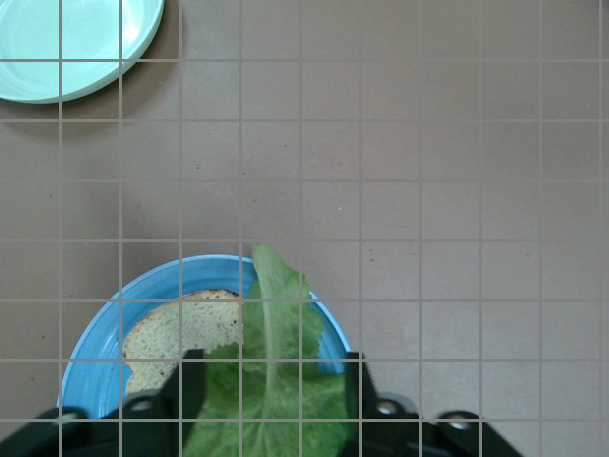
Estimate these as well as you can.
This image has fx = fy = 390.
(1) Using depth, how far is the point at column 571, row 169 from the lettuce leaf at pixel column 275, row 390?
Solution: ~276 mm
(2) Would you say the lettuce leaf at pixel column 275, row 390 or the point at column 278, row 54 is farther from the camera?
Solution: the point at column 278, row 54
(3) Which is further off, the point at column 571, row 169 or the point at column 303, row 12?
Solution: the point at column 303, row 12
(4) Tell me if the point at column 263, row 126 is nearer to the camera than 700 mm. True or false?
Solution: true
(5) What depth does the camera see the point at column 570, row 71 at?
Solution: ~323 mm
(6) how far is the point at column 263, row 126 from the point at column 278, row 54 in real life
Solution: ~72 mm
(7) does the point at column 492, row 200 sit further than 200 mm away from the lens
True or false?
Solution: true
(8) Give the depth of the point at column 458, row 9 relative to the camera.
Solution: ~346 mm
